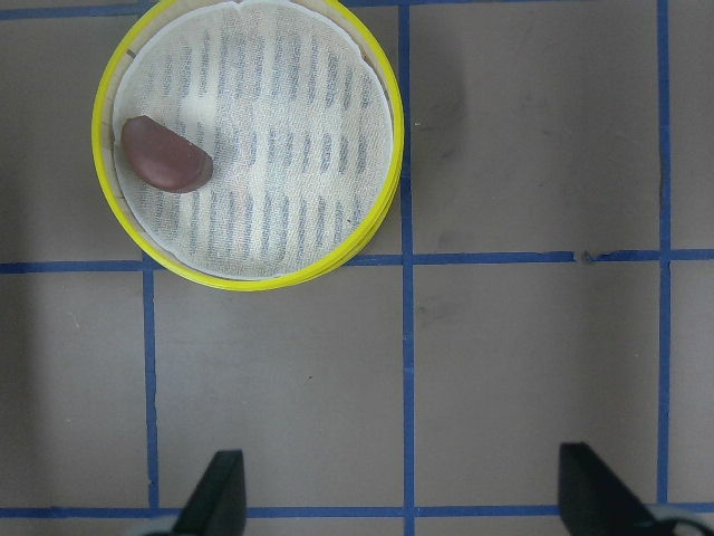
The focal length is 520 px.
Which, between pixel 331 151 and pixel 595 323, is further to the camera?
pixel 595 323

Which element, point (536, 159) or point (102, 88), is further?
point (536, 159)

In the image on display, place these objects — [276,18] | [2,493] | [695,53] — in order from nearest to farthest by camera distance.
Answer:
[276,18], [695,53], [2,493]

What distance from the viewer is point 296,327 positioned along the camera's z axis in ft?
1.590

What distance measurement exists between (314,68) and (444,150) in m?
0.147

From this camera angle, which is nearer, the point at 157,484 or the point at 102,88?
the point at 102,88

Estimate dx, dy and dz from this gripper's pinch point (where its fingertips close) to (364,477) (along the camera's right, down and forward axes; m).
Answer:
(-0.010, 0.142, 0.329)

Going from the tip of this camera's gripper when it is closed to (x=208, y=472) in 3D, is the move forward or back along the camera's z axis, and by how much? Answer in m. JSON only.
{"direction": "back", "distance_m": 0.030}

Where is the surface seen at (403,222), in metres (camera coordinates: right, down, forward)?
(0.037, -0.039, 0.478)

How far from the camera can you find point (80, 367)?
19.32 inches

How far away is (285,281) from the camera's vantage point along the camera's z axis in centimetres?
38.2

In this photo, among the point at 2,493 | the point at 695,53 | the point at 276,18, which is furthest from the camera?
the point at 2,493

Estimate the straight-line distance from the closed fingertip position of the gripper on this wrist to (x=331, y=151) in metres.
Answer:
0.284

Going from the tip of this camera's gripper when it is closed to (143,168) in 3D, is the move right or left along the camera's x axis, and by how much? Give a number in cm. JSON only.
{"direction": "left", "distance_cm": 16.2}

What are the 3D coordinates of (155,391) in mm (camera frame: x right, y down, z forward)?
(-198, 121, 490)

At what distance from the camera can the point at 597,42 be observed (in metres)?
0.468

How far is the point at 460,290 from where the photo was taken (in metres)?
0.480

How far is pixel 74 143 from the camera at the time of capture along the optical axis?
1.582 ft

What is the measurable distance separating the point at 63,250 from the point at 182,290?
120mm

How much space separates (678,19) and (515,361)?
345 millimetres

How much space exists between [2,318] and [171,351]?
16.6 centimetres

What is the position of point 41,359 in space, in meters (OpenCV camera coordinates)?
(-0.308, 0.090, 0.491)

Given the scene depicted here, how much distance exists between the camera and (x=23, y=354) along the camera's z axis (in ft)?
1.612

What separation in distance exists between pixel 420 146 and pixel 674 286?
26.8cm

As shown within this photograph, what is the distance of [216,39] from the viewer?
0.396 meters

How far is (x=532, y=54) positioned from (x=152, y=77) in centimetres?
32.8

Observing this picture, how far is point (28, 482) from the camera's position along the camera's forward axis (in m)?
0.497
